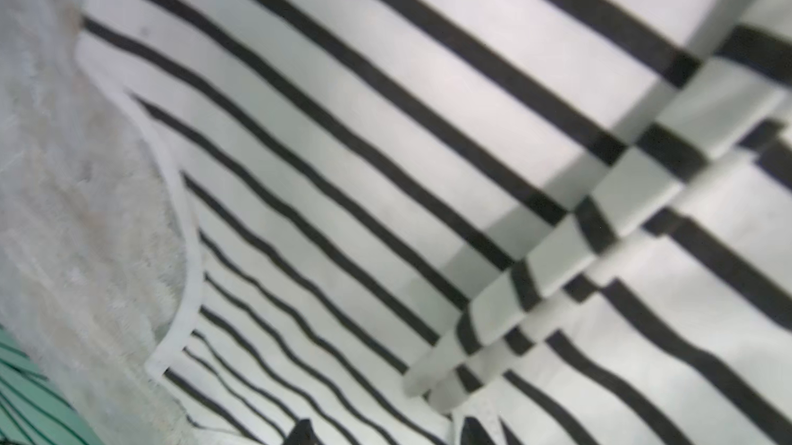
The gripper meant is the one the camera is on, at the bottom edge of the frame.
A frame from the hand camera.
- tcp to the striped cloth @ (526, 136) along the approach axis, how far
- 2.6 centimeters.
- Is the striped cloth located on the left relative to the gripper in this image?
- No.
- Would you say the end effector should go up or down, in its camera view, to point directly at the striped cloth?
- Up.
